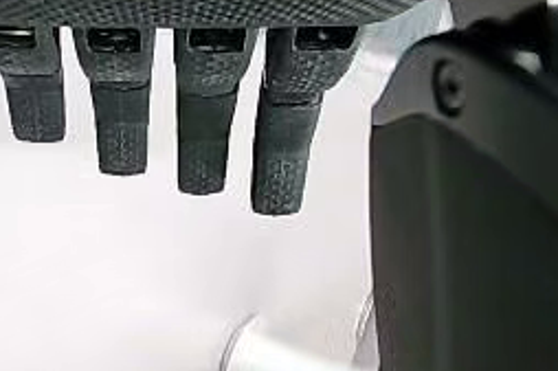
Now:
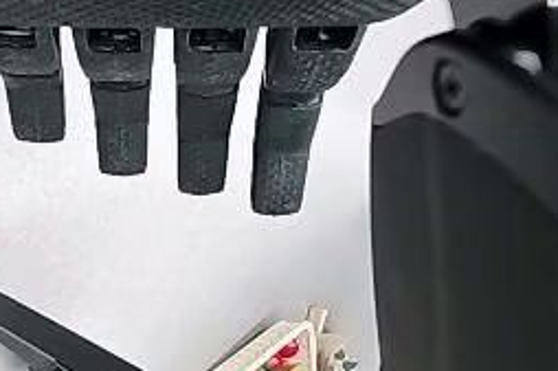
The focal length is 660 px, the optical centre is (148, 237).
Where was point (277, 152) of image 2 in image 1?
on the gripper
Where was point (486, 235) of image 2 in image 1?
on the gripper
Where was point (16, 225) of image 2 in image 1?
out of view
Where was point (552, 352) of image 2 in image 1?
on the gripper
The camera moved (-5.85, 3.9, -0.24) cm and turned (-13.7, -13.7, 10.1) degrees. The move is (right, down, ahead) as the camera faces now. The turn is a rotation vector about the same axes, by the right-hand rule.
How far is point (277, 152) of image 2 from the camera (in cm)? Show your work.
In image 1: it moves with the camera, so can't triangulate
Estimated depth ≈ 15.5 cm
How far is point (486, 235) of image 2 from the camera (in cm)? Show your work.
In image 1: it moves with the camera, so can't triangulate
Estimated depth ≈ 6.2 cm
